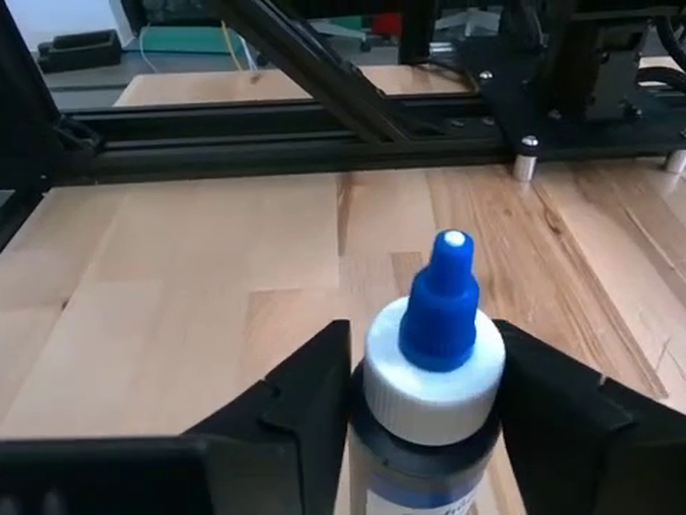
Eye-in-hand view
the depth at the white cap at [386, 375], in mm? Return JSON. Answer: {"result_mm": 80}
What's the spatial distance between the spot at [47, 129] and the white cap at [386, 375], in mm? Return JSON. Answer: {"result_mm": 298}
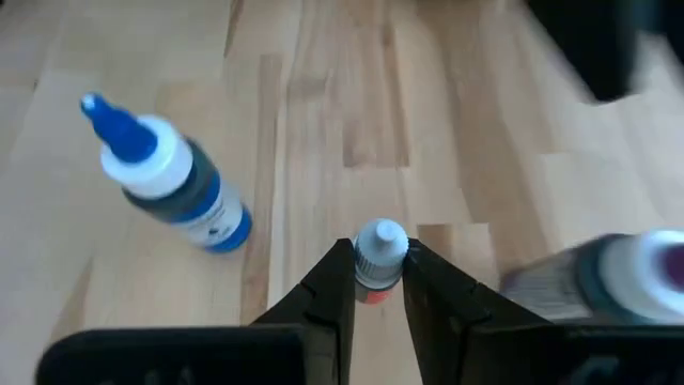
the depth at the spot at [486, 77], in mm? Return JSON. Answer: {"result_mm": 254}
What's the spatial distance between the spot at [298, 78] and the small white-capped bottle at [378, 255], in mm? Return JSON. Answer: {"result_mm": 193}
